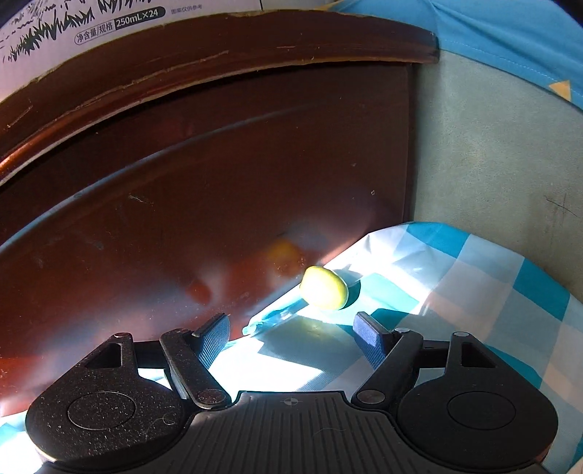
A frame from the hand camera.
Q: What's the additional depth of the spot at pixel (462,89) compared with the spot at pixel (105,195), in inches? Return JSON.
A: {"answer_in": 2.4}
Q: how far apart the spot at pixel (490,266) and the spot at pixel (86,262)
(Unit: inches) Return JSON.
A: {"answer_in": 10.6}
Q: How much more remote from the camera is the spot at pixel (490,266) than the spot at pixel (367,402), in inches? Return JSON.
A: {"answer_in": 4.8}
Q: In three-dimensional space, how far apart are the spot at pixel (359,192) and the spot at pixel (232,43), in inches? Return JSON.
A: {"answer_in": 5.6}
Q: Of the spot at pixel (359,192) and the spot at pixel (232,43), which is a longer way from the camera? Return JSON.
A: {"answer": "spot at pixel (359,192)"}
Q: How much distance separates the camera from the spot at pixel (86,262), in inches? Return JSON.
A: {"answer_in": 4.2}
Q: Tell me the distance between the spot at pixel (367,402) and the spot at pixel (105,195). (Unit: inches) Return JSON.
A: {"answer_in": 4.9}
